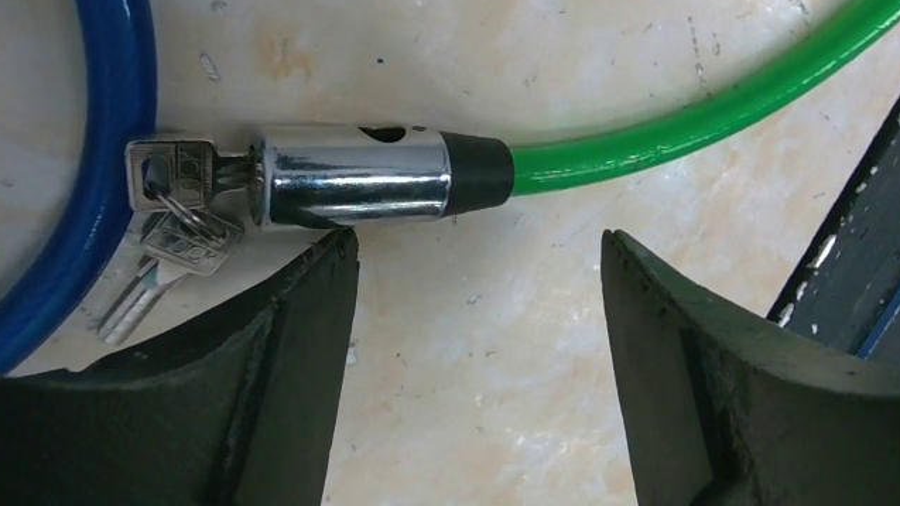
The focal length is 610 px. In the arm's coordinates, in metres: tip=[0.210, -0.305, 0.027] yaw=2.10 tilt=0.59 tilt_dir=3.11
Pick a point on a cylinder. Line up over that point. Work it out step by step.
Cylinder: at (338, 174)
Where the gripper would land: (455, 214)
Offset right in the picture ≈ -0.033 m
Offset up in the picture ≈ 0.025 m
Picture right, in the arm's axes = (cos(yaw), sin(yaw)) = (cos(2.10), sin(2.10)) = (-0.505, 0.863)
Picture up, in the arm's axes = (-sin(yaw), cos(yaw)) = (-0.863, -0.505)
Move = offset right × picture right + offset up × picture up = -0.033 × (-0.505, 0.863) + 0.025 × (-0.863, -0.505) = (-0.005, -0.041) m
New position = tip + move = (0.210, -0.305) + (-0.005, -0.041) = (0.205, -0.346) m
Length of the move = √((-0.005)² + (-0.041)²) = 0.041 m
Lined up before the move (within 0.02 m)? 0.041 ≥ 0.02, so no
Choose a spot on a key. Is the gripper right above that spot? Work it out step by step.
Key: at (180, 170)
Where the gripper would land: (455, 214)
Offset right in the picture ≈ -0.063 m
Offset up in the picture ≈ 0.027 m
Picture right, in the arm's axes = (cos(yaw), sin(yaw)) = (cos(2.10), sin(2.10)) = (-0.505, 0.863)
Picture up, in the arm's axes = (-sin(yaw), cos(yaw)) = (-0.863, -0.505)
Move = offset right × picture right + offset up × picture up = -0.063 × (-0.505, 0.863) + 0.027 × (-0.863, -0.505) = (0.009, -0.068) m
New position = tip + move = (0.210, -0.305) + (0.009, -0.068) = (0.219, -0.373) m
Length of the move = √(0.009² + (-0.068)²) = 0.069 m
Lined up (within 0.02 m)? 0.069 ≥ 0.02, so no
